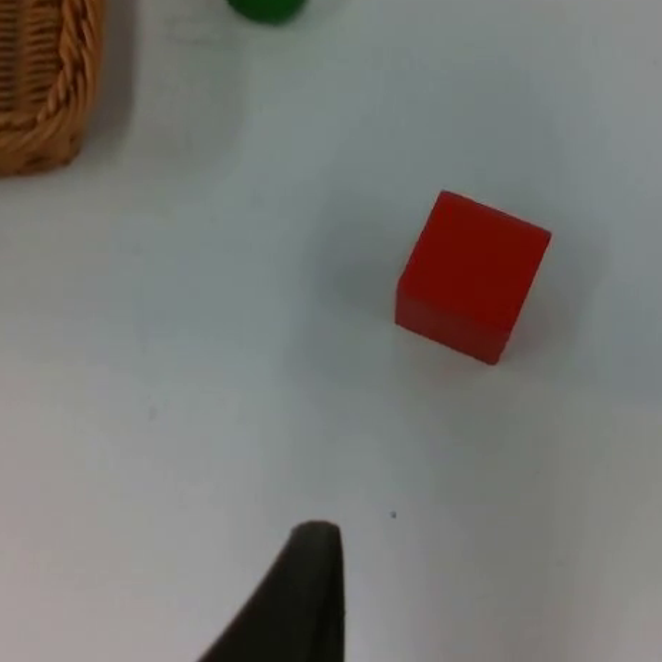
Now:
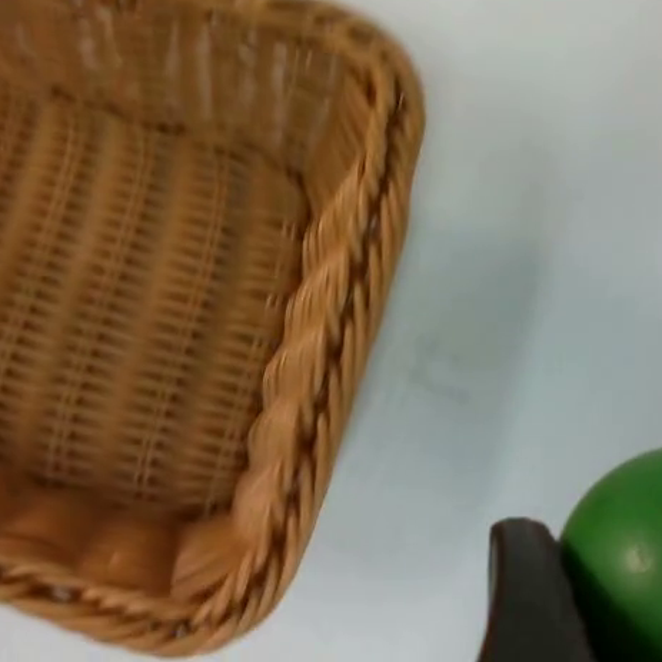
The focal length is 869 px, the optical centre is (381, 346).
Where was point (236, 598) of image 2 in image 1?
[62, 97]
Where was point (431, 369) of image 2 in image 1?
[178, 31]
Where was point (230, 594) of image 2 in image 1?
[57, 96]
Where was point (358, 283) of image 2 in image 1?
out of view
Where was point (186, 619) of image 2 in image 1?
[34, 119]
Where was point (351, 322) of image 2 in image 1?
out of view
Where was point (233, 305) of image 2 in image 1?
[25, 18]
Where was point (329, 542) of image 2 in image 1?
[145, 151]
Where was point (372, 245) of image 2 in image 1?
out of view
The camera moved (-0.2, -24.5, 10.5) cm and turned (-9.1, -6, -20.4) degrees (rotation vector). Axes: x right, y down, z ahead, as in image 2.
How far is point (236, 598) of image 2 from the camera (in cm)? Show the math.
Same point in image 1: (62, 97)
Lens distortion: small
With the camera's turn undone = (62, 97) rotated by (9.1, 6, 20.4) degrees = (276, -135)
Disparity in y = -135 - 598 = -733 px
Pixels from centre = -135 - 346 = -481 px
Depth = (focal length × move down - pixels from centre × move ahead) / disparity = (869 × (-24.5) - (-481) × 10.5) / (-733) = (-21290.5 - (-5050.5)) / (-733) = -16240 / (-733) = 22.2 cm
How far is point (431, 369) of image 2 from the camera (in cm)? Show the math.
Same point in image 1: (178, 31)
Lens distortion: small
With the camera's turn undone = (178, 31) rotated by (9.1, 6, 20.4) degrees = (413, -168)
Disparity in y = -168 - 369 = -537 px
Pixels from centre = -168 - 346 = -514 px
Depth = (focal length × move down - pixels from centre × move ahead) / disparity = (869 × (-24.5) - (-514) × 10.5) / (-537) = (-21290.5 - (-5397)) / (-537) = -15893.5 / (-537) = 29.6 cm
